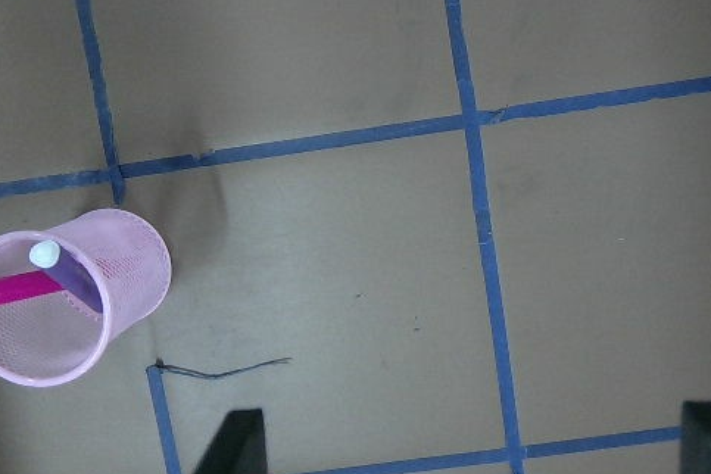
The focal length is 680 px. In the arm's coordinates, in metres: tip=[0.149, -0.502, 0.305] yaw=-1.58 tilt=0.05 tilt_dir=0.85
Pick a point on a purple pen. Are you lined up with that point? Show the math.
Purple pen: pixel (47, 255)
Where the gripper would land: (454, 232)
Offset right in the picture ≈ -0.213 m
Offset up in the picture ≈ 0.008 m (measured in the arm's xy plane; from this camera angle, the point appears below the landing spot)
Picture right, in the arm's axes = (cos(yaw), sin(yaw)) = (cos(-1.58), sin(-1.58)) = (-0.009, -1.000)
Picture up, in the arm's axes = (-sin(yaw), cos(yaw)) = (1.000, -0.009)
Move = offset right × picture right + offset up × picture up = -0.213 × (-0.009, -1.000) + 0.008 × (1.000, -0.009) = (0.010, 0.213) m
New position = tip + move = (0.149, -0.502) + (0.010, 0.213) = (0.159, -0.289) m
Length of the move = √(0.010² + 0.213²) = 0.213 m
Lined up (within 0.02 m)? 0.213 ≥ 0.02, so no
